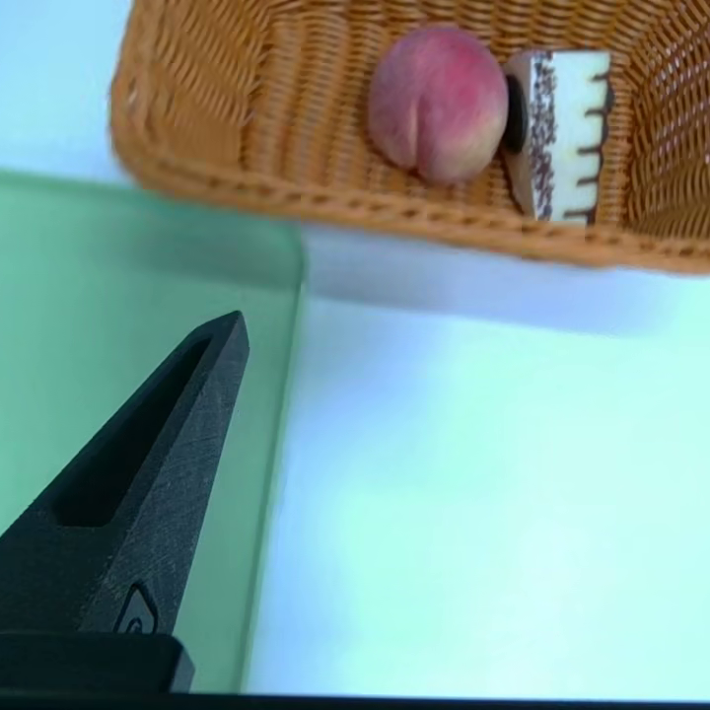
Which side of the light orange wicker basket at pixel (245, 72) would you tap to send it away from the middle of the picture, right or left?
right
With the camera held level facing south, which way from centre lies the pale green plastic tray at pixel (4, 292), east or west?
east
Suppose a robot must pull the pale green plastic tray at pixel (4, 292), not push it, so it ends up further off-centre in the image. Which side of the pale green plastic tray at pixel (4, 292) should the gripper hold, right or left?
left
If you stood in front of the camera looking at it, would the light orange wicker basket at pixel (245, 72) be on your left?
no
